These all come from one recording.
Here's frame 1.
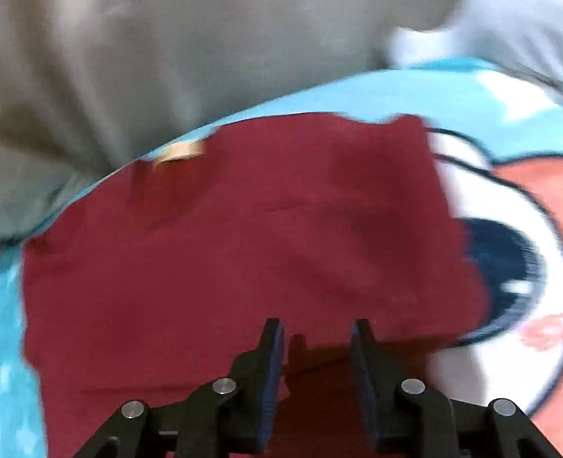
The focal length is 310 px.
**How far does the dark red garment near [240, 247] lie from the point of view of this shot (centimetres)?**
Around 22.0 cm

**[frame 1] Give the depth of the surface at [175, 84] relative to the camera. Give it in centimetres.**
Around 31.3 cm

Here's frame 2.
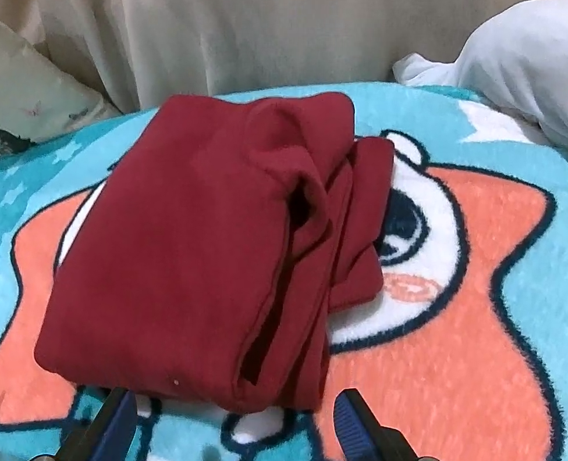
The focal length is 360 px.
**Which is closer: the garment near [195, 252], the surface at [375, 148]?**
The garment near [195, 252]

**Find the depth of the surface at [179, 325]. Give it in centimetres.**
Around 13.7 cm

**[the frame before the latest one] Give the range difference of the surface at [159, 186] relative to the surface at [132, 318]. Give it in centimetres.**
Around 6.4 cm

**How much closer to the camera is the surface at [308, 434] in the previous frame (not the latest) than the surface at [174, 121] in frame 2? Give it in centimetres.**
14.7 cm

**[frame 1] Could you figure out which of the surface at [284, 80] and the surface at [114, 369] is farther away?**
The surface at [284, 80]

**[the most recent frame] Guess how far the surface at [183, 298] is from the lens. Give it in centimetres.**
Around 15.0 cm

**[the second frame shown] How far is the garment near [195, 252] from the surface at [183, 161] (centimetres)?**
Around 8.8 cm

